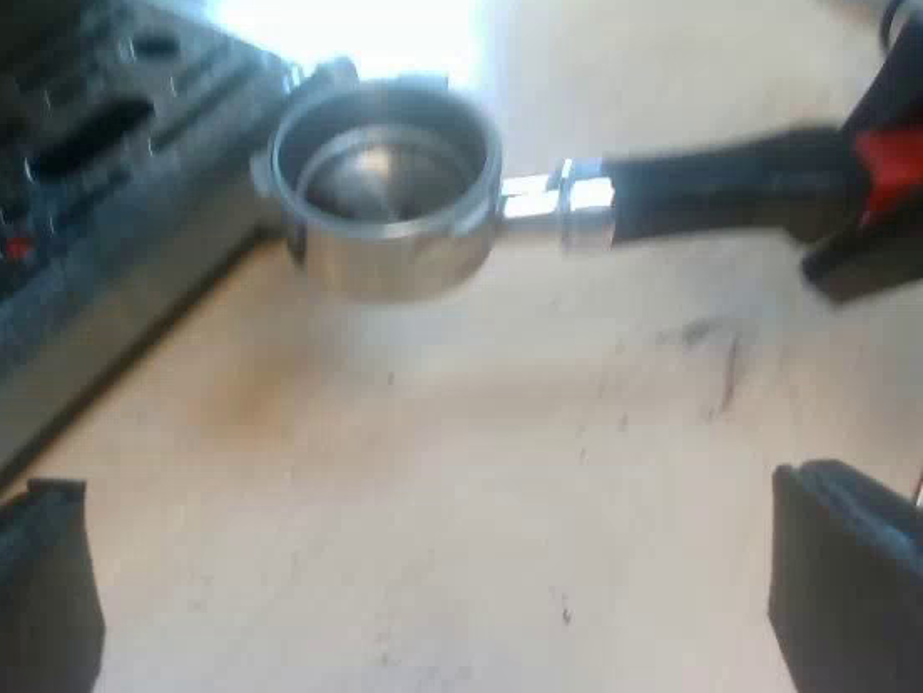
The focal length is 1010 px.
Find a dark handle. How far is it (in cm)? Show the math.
Location: (798, 181)
Edge pixels: (616, 216), (869, 175)
Size in pixels = √((869 - 616)² + (216 - 175)²) = 256 px
True size ≈ 6.8 cm
Distance = focal length × true size / size in pixels = 1010 × 6.8 / 256 = 26.8 cm
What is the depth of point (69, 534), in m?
0.111
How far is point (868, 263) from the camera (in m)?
0.287
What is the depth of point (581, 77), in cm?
50.1
